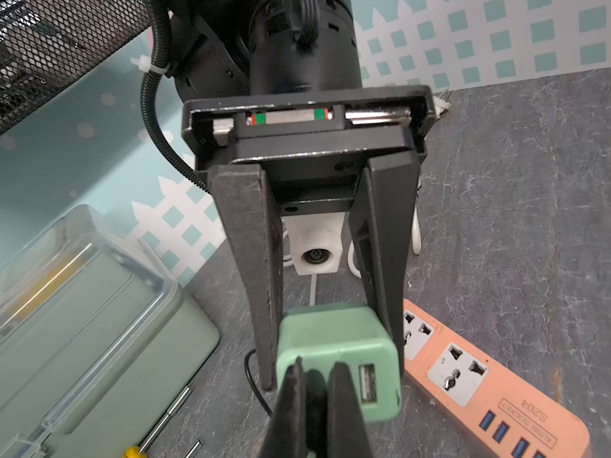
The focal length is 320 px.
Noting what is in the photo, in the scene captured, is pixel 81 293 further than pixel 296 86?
Yes

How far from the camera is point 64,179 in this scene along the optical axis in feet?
1.69

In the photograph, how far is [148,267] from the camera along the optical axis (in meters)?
0.38

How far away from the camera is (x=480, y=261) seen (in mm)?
327

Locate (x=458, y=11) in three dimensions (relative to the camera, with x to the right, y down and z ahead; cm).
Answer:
(26.1, -34.9, 51.7)

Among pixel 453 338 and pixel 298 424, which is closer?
pixel 298 424

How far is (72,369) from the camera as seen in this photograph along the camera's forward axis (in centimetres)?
35.5

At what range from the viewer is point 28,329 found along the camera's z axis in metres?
0.33

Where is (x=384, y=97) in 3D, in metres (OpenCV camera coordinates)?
(0.031, -0.048, 0.120)

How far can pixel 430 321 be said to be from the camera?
0.28 meters

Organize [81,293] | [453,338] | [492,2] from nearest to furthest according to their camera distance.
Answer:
[453,338]
[81,293]
[492,2]

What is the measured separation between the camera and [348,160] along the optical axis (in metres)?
0.12

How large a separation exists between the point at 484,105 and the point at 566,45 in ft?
0.47

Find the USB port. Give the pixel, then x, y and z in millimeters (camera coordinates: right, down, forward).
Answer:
(367,384), at (21, 48, 108)

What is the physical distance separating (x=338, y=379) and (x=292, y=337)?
28 mm

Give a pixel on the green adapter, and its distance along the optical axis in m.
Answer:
(338, 334), 0.111 m

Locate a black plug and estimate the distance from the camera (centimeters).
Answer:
(316, 394), 9.3 centimeters

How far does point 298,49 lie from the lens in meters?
0.14

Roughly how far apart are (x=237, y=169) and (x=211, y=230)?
0.59 m

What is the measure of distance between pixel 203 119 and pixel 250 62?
44mm
